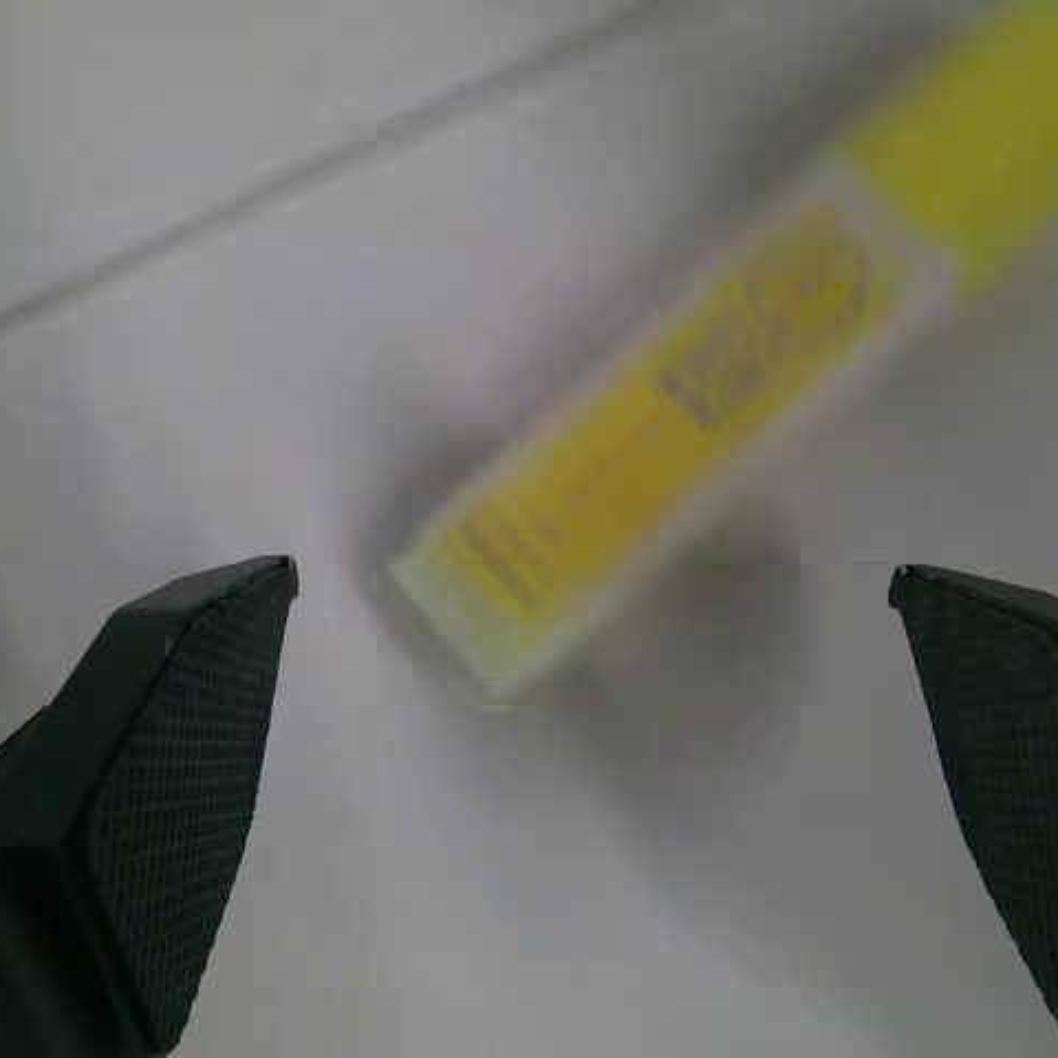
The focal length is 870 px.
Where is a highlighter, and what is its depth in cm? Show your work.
Pixel: (737, 397)
Edge pixels: (717, 261), (835, 395)
Size in the image = sqrt((835 - 717)^2 + (395 - 261)^2) = 179 px
Actual size: about 2.3 cm
Distance from the camera = focal length * actual size / size in the image = 870 * 2.3 / 179 = 11.2 cm
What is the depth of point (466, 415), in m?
0.13
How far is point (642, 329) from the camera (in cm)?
11.4
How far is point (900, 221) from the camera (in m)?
0.11
